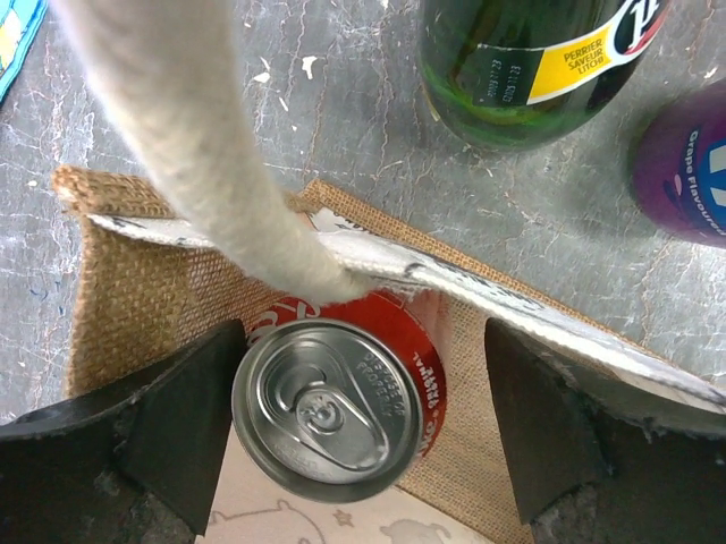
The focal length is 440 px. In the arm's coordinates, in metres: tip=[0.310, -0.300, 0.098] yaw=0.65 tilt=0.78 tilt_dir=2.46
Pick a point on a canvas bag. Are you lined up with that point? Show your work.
Canvas bag: at (157, 286)
Spot straight below the gripper: (362, 328)
Error right in the picture ≈ -0.034 m
Error up in the picture ≈ 0.023 m
Picture right, in the arm's axes = (cos(yaw), sin(yaw)) = (cos(0.65), sin(0.65)) = (0.796, 0.605)
Picture up, in the arm's axes = (-sin(yaw), cos(yaw)) = (-0.605, 0.796)
Move = error right · picture right + error up · picture up = -0.034 · (0.796, 0.605) + 0.023 · (-0.605, 0.796) = (-0.041, -0.002) m
New position = tip + move = (0.310, -0.300) + (-0.041, -0.002) = (0.269, -0.302) m
Distance to move = √((-0.041)² + (-0.002)²) = 0.041 m
Lined up (within 0.02 m)? 0.041 ≥ 0.02, so no
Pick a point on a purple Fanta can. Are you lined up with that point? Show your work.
Purple Fanta can: at (678, 172)
Spot straight below the gripper: (362, 328)
Error right in the picture ≈ 0.104 m
Error up in the picture ≈ 0.051 m
Picture right, in the arm's axes = (cos(yaw), sin(yaw)) = (cos(0.65), sin(0.65)) = (0.796, 0.605)
Picture up, in the arm's axes = (-sin(yaw), cos(yaw)) = (-0.605, 0.796)
Move = error right · picture right + error up · picture up = 0.104 · (0.796, 0.605) + 0.051 · (-0.605, 0.796) = (0.052, 0.104) m
New position = tip + move = (0.310, -0.300) + (0.052, 0.104) = (0.362, -0.196) m
Distance to move = √(0.052² + 0.104²) = 0.116 m
Lined up (within 0.02 m)? 0.116 ≥ 0.02, so no
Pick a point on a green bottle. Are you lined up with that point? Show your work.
Green bottle: at (517, 73)
Spot straight below the gripper: (362, 328)
Error right in the picture ≈ 0.045 m
Error up in the picture ≈ 0.070 m
Picture right, in the arm's axes = (cos(yaw), sin(yaw)) = (cos(0.65), sin(0.65)) = (0.796, 0.605)
Picture up, in the arm's axes = (-sin(yaw), cos(yaw)) = (-0.605, 0.796)
Move = error right · picture right + error up · picture up = 0.045 · (0.796, 0.605) + 0.070 · (-0.605, 0.796) = (-0.007, 0.083) m
New position = tip + move = (0.310, -0.300) + (-0.007, 0.083) = (0.303, -0.217) m
Distance to move = √((-0.007)² + 0.083²) = 0.083 m
Lined up (within 0.02 m)? 0.083 ≥ 0.02, so no
